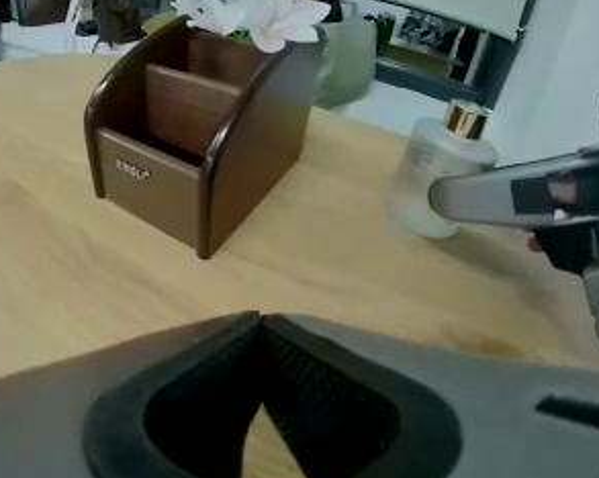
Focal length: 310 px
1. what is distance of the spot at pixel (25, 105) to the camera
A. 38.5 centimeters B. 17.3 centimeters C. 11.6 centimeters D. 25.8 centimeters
D
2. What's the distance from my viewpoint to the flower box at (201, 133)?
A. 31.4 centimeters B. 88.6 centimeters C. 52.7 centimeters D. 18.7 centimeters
D
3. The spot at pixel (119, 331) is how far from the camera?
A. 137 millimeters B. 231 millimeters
A
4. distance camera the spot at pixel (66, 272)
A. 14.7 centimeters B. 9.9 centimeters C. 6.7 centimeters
A
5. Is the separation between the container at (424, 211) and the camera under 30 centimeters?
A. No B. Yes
B
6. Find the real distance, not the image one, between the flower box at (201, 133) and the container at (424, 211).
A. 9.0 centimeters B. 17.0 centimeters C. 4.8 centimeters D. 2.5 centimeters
B
